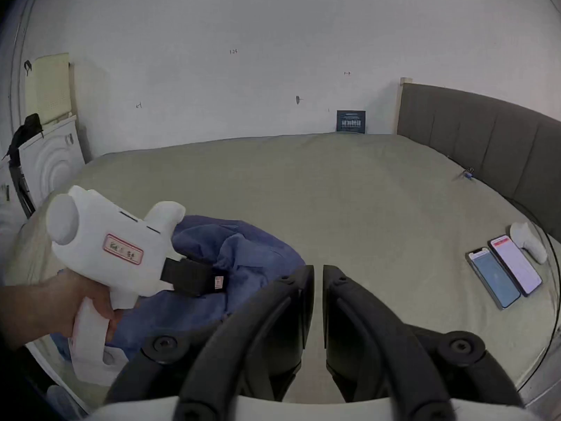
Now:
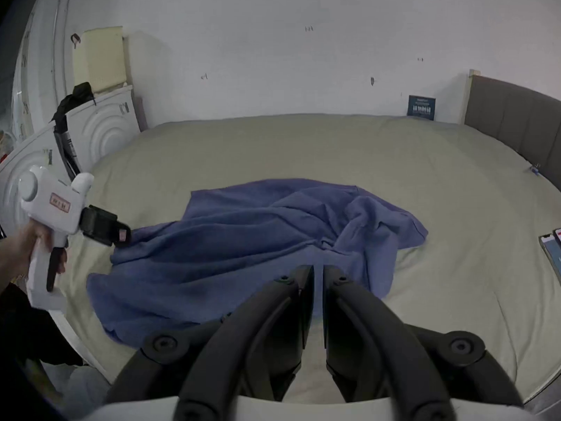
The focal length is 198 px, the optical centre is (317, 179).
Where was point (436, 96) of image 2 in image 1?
[366, 108]
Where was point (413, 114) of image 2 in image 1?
[343, 129]
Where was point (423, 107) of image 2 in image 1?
[353, 121]
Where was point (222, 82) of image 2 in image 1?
[155, 111]
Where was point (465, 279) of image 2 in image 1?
hidden
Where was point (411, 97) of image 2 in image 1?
[339, 112]
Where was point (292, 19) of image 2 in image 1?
[217, 43]
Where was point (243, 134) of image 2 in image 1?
[167, 167]
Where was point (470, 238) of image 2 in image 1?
[363, 268]
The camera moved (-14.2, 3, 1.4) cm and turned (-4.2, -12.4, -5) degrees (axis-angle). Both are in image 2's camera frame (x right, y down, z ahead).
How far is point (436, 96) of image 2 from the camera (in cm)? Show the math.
Match in image 1: (366, 108)
Lens distortion: too large to triangulate
Estimated depth ≈ 95.7 cm
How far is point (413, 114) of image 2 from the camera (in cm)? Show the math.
Match in image 1: (343, 129)
Lens distortion: too large to triangulate
Estimated depth ≈ 102.3 cm
